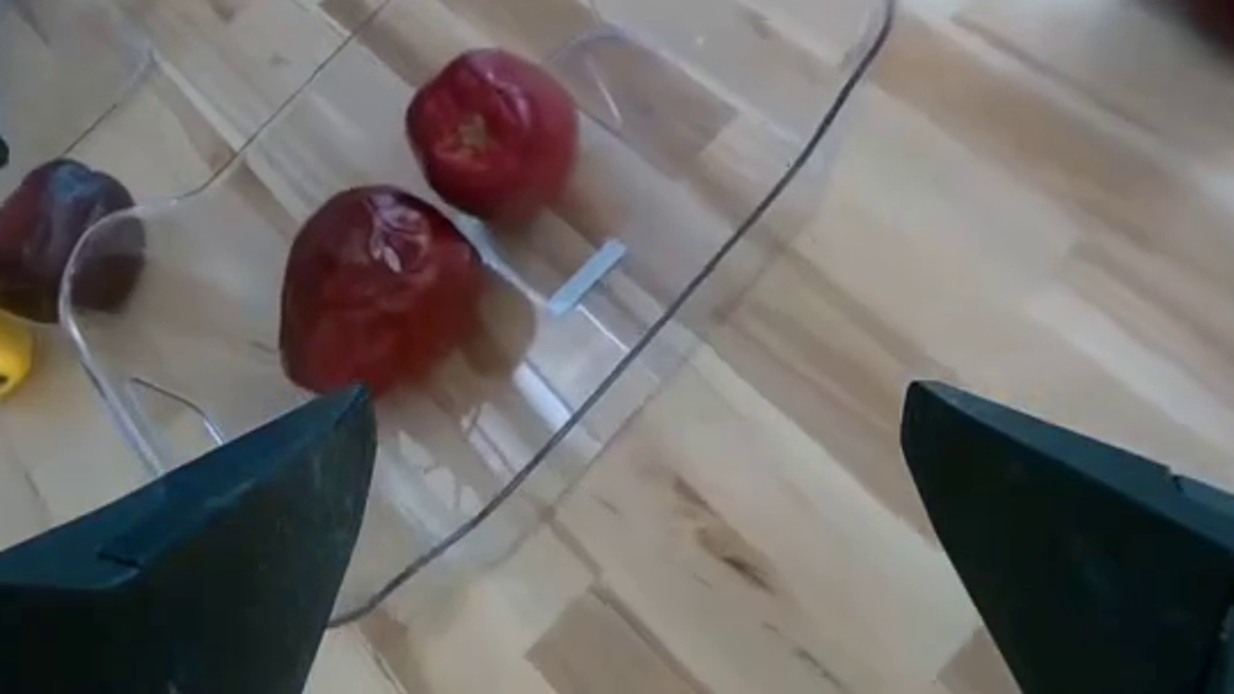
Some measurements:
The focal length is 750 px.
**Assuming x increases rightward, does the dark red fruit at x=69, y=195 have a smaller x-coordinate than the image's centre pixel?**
yes

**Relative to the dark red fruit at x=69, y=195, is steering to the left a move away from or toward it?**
toward

